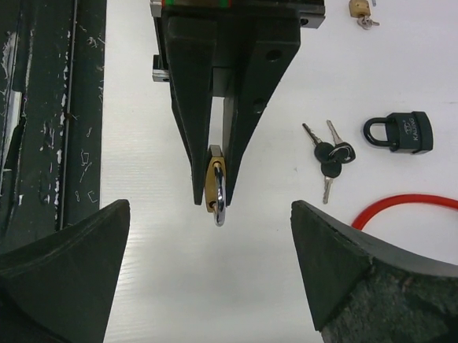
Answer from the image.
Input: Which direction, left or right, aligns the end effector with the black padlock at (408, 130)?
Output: Right.
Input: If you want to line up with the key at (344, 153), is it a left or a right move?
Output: Right.
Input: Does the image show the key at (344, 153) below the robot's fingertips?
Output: No.
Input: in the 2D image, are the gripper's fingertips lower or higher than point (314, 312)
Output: Higher.
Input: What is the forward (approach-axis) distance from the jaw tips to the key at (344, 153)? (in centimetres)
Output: 19 cm.
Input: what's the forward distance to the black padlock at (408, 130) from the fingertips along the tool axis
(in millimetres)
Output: 218 mm.
